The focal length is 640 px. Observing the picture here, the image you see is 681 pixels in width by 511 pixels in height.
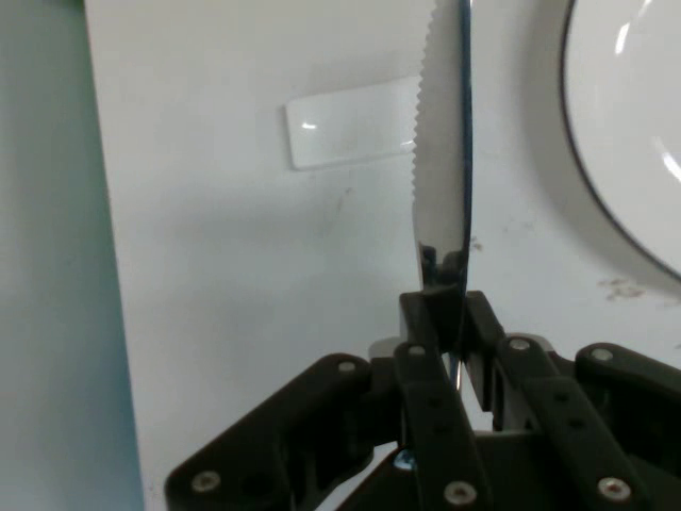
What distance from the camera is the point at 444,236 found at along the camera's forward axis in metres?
0.179

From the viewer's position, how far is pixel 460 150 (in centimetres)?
16.5

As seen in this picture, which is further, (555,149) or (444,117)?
(555,149)

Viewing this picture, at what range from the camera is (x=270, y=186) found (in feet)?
1.011

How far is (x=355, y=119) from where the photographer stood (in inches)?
10.98

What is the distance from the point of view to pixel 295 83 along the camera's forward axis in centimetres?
29.9

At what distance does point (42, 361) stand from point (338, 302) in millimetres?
227

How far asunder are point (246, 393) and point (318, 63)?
16.5 centimetres

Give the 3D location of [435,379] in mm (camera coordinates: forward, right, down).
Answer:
(135, 20, 26)

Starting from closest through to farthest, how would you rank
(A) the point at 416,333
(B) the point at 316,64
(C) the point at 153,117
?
(A) the point at 416,333 → (B) the point at 316,64 → (C) the point at 153,117

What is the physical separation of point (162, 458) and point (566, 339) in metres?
0.214

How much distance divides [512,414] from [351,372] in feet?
0.114

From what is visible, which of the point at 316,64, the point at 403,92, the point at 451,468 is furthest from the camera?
the point at 316,64

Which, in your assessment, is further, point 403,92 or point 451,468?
point 403,92

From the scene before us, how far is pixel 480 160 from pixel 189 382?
18.3 cm

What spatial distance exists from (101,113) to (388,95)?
15.0cm

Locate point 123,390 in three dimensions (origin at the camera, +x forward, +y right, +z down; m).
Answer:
(0.443, -0.148, 0.093)

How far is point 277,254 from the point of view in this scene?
0.312m

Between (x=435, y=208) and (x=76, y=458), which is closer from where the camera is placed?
(x=435, y=208)

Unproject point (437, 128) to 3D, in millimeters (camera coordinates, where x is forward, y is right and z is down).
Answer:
(169, 25, -33)

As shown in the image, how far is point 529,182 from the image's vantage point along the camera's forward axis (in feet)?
0.912

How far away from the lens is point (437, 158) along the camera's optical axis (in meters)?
0.172

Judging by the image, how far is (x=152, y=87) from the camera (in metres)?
0.317
